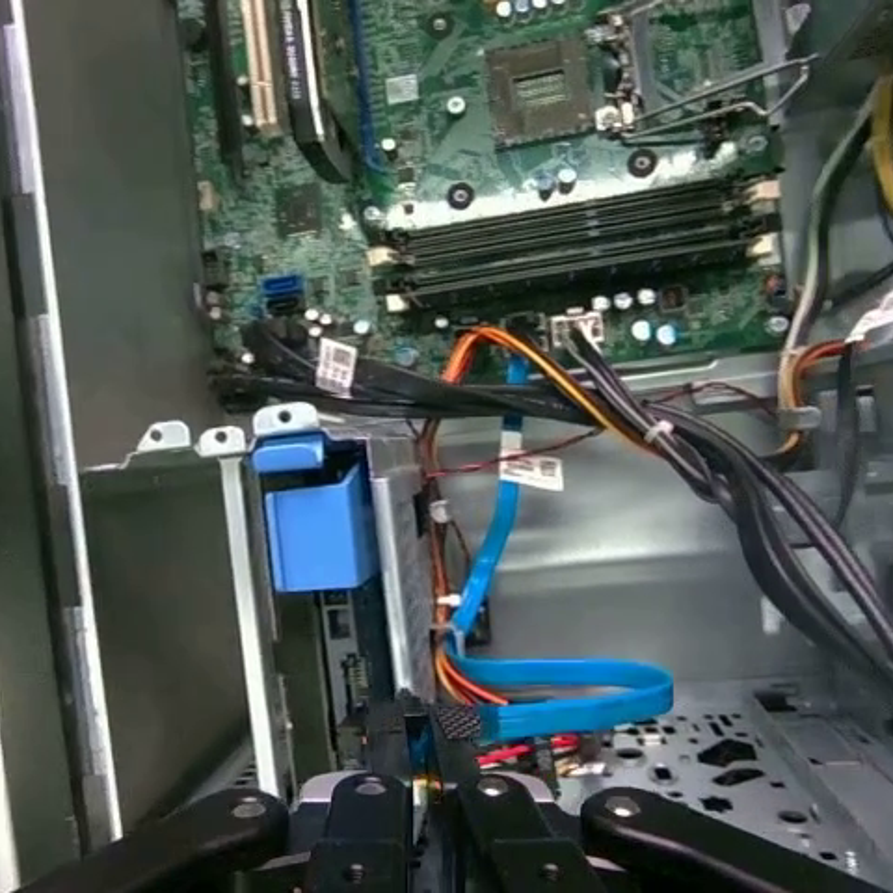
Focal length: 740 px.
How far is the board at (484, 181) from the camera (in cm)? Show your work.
True size ≈ 24.3 cm
Edges: (200, 193), (774, 170)
Size in pixels = √((774 - 200)² + (193 - 170)²) = 574 px
Distance from the camera = focal length · true size / size in pixels = 740 · 24.3 / 574 = 31.3 cm
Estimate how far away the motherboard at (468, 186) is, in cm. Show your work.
True size ≈ 24.0 cm
Edges: (199, 186), (776, 186)
Size in pixels = 776 - 199 = 577 px
Distance from the camera = focal length · true size / size in pixels = 740 · 24.0 / 577 = 30.8 cm
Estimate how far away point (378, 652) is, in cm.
19.8
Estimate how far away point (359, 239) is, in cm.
32.8
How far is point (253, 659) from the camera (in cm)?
19.5
